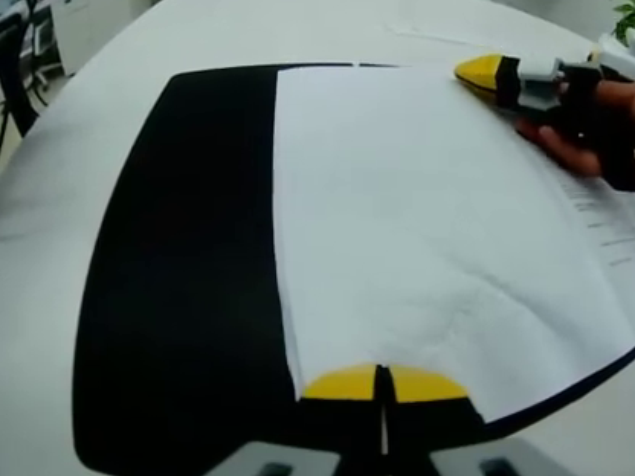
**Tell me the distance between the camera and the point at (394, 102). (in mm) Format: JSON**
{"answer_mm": 237}

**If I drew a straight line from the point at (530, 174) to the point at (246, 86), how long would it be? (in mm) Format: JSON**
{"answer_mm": 241}

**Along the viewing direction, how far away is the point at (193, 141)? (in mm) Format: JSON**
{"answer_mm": 208}

